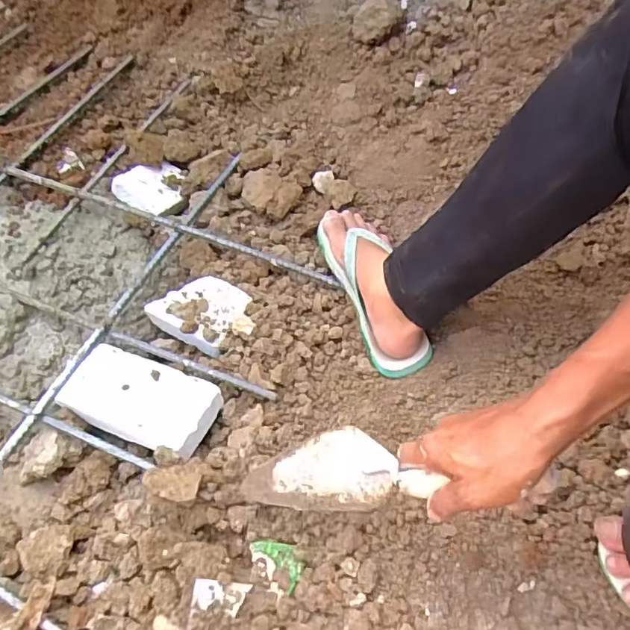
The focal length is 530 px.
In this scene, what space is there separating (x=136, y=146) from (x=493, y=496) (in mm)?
749

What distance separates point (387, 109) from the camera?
873mm

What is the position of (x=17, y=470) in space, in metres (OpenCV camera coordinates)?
(-0.346, 0.181, 0.614)

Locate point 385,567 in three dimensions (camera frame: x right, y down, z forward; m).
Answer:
(0.070, 0.250, 0.522)

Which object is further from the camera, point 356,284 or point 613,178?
point 356,284

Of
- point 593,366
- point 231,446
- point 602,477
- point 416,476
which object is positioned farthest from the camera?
point 231,446

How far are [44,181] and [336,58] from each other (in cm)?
53.4

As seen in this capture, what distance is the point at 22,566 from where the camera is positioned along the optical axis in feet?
1.820

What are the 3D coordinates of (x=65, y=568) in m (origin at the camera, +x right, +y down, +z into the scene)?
(-0.267, 0.271, 0.564)

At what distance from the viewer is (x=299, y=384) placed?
686 millimetres

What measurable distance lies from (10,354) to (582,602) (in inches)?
27.72

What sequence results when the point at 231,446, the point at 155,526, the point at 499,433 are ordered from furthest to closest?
the point at 231,446
the point at 155,526
the point at 499,433

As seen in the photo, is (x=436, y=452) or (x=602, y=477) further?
(x=602, y=477)

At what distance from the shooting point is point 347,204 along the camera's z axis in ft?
2.706

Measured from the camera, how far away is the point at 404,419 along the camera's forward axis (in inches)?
25.36

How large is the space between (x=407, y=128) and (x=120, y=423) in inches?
24.19

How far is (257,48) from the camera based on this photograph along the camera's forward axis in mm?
973

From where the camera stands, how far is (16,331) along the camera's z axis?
695mm

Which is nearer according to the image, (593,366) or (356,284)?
(593,366)

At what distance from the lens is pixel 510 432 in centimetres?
35.7

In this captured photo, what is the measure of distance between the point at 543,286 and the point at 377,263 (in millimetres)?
219

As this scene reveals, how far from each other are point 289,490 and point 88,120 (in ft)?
2.463

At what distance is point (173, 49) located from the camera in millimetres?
995
